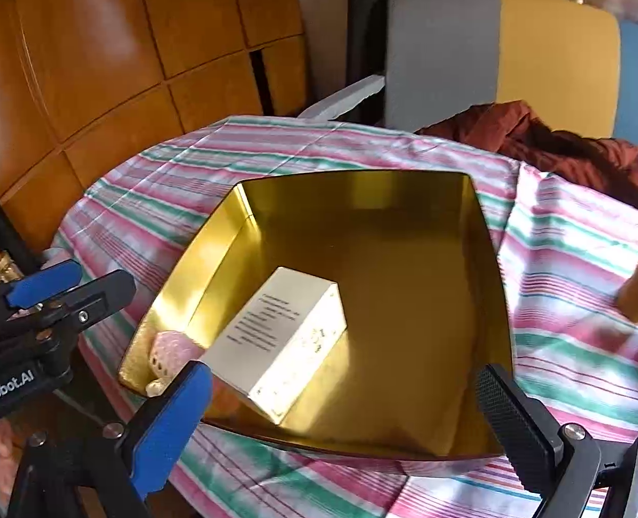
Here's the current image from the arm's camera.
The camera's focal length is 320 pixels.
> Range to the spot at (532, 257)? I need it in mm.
Approx. 279 mm.
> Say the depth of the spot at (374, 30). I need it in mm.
Approx. 903 mm.
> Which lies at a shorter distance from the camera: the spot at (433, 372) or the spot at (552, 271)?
The spot at (433, 372).
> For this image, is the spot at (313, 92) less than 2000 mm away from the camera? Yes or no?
Yes.
